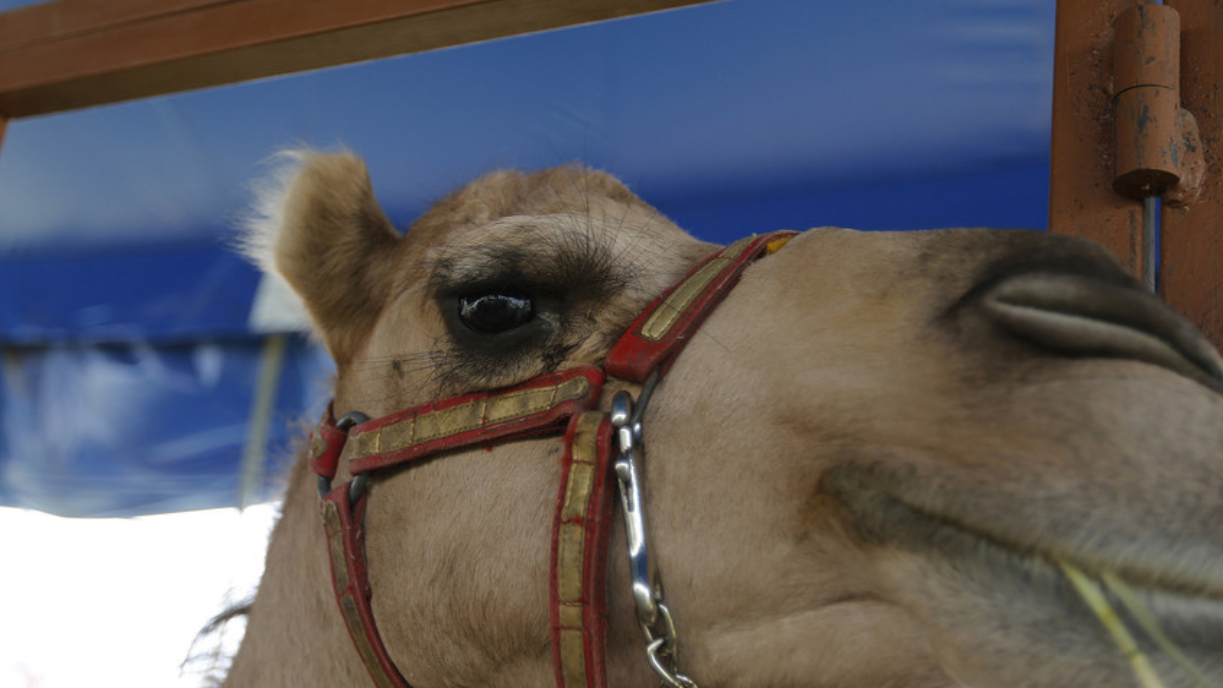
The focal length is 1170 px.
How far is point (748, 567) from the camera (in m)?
0.538
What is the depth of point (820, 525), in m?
0.517
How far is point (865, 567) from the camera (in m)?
0.499
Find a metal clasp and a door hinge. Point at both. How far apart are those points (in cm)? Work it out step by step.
Metal clasp: pixel (635, 505), depth: about 55.7 cm
Door hinge: pixel (1154, 110), depth: about 54.9 cm
Offset in the image plane: about 30.6 cm
Depth offset = 55.7 - 54.9 = 0.8 cm
Straight-line distance = sqrt(offset in the image plane^2 + depth offset^2) = sqrt(30.6^2 + 0.8^2) = 30.6 cm
